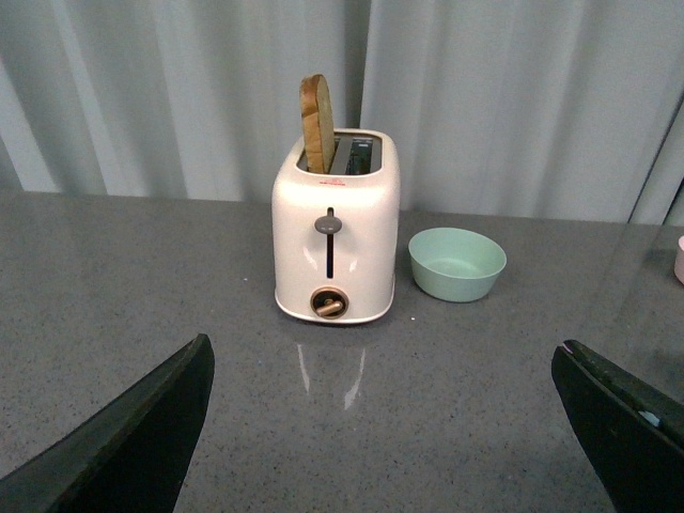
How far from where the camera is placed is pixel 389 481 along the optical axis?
323 mm

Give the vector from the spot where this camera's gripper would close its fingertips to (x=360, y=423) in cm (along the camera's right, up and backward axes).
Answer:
(0.8, -11.8, -26.7)

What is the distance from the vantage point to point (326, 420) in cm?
37.0

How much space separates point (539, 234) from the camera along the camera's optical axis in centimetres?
69.0

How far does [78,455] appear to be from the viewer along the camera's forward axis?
63 mm

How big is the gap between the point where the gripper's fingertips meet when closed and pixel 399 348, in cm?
36.0

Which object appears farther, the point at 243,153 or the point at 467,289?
the point at 243,153

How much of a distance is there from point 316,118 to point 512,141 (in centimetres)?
38.7

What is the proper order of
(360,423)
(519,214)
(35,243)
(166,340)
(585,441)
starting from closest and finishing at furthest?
(585,441)
(360,423)
(166,340)
(35,243)
(519,214)

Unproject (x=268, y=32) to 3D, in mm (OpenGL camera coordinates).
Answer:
(-103, 326, -601)

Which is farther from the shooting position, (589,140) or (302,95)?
(589,140)

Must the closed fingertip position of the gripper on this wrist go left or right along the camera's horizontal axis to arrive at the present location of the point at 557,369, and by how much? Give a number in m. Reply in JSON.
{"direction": "right", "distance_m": 0.042}

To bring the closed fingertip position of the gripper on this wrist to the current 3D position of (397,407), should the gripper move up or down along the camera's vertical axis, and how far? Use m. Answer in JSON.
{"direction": "down", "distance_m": 0.110}

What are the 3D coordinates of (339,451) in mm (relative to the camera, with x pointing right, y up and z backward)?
(-2, -153, -345)

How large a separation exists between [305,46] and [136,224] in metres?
0.38

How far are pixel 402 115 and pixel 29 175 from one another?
0.67 meters

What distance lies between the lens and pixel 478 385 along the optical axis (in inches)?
16.09

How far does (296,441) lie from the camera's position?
0.35 m

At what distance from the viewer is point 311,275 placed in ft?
1.42

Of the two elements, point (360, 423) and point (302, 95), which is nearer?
point (360, 423)

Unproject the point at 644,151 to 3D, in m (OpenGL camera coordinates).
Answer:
(0.466, 0.171, -0.649)

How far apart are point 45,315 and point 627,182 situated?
0.85 m

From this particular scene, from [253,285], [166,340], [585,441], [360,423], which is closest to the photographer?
[585,441]

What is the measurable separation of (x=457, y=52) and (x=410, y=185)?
21.8 cm

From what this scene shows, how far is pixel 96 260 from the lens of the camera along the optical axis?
0.59 metres

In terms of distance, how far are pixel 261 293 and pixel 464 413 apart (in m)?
0.28

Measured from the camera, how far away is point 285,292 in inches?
18.08
